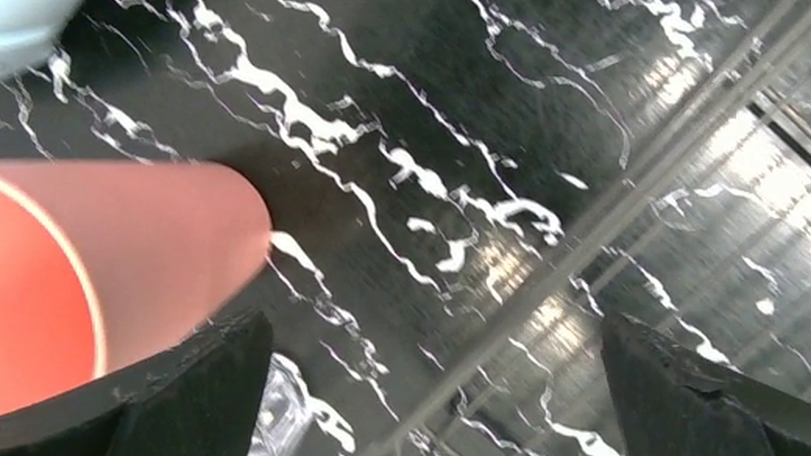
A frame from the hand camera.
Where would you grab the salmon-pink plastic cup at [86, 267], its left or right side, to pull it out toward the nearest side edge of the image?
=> Left
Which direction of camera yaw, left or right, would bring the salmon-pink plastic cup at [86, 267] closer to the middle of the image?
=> Left
